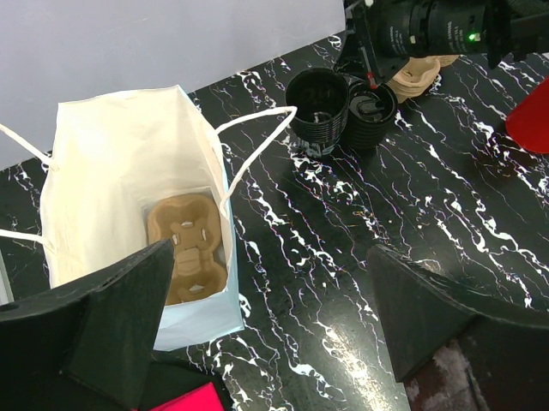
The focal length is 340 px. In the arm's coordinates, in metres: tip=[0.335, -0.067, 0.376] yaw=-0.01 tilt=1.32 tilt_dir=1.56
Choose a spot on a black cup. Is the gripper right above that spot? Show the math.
Black cup: pixel (319, 92)
Spot straight below the gripper: (269, 335)
Offset right in the picture ~ 0.071 m
Offset up in the picture ~ 0.335 m
Picture right, in the arm's axes = (cos(yaw), sin(yaw)) = (cos(-0.01), sin(-0.01)) = (1.000, -0.010)
Picture up, in the arm's axes = (-sin(yaw), cos(yaw)) = (0.010, 1.000)
Move = offset right * picture right + offset up * picture up = 0.071 * (1.000, -0.010) + 0.335 * (0.010, 1.000) = (0.074, 0.334) m
Goal = tip + move = (0.335, -0.067) + (0.074, 0.334) = (0.409, 0.267) m
Distance to move = sqrt(0.074**2 + 0.334**2) = 0.342 m
Lined up (within 0.02 m)? 0.342 >= 0.02, so no
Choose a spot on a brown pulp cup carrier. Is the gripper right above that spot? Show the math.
Brown pulp cup carrier: pixel (185, 218)
Spot straight below the gripper: (269, 335)
Offset right in the picture ~ -0.135 m
Offset up in the picture ~ 0.170 m
Picture right, in the arm's axes = (cos(yaw), sin(yaw)) = (cos(-0.01), sin(-0.01)) = (1.000, -0.010)
Picture up, in the arm's axes = (-sin(yaw), cos(yaw)) = (0.010, 1.000)
Move = offset right * picture right + offset up * picture up = -0.135 * (1.000, -0.010) + 0.170 * (0.010, 1.000) = (-0.133, 0.171) m
Goal = tip + move = (0.335, -0.067) + (-0.133, 0.171) = (0.202, 0.104) m
Distance to move = sqrt((-0.133)**2 + 0.171**2) = 0.217 m
Lined up (within 0.02 m)? 0.217 >= 0.02, so no
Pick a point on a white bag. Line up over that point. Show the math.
White bag: pixel (140, 147)
Spot straight below the gripper: (269, 335)
Offset right in the picture ~ -0.152 m
Offset up in the picture ~ 0.182 m
Picture right, in the arm's axes = (cos(yaw), sin(yaw)) = (cos(-0.01), sin(-0.01)) = (1.000, -0.010)
Picture up, in the arm's axes = (-sin(yaw), cos(yaw)) = (0.010, 1.000)
Move = offset right * picture right + offset up * picture up = -0.152 * (1.000, -0.010) + 0.182 * (0.010, 1.000) = (-0.150, 0.184) m
Goal = tip + move = (0.335, -0.067) + (-0.150, 0.184) = (0.185, 0.117) m
Distance to move = sqrt((-0.150)**2 + 0.184**2) = 0.237 m
Already lined up (within 0.02 m)? 0.237 >= 0.02, so no
